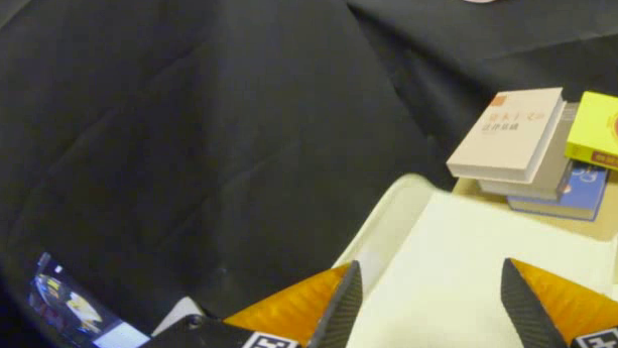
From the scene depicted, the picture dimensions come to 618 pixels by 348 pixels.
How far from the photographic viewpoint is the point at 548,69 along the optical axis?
0.607 m

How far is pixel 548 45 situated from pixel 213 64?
84.4 centimetres

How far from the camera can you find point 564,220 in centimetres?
43.8

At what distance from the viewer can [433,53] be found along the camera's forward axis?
2.686ft

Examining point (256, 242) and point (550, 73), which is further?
point (256, 242)

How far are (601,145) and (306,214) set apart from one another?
0.741 meters

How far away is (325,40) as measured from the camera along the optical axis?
84.8cm

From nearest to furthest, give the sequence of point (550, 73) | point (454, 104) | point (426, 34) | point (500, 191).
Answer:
1. point (500, 191)
2. point (550, 73)
3. point (426, 34)
4. point (454, 104)

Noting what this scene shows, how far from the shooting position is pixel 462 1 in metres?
0.663

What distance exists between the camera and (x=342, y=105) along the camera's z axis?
2.966 feet

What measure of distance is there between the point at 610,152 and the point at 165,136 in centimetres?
91.2

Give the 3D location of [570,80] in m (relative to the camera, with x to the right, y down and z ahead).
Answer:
(0.637, -0.258, 0.582)

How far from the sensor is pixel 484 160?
528 millimetres

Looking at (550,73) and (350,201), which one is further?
(350,201)

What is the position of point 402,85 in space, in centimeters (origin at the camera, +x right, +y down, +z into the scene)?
(29.0, -32.2, 96.2)

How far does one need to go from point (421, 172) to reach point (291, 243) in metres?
0.515

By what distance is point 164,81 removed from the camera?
69.6cm

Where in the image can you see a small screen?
(75, 317)
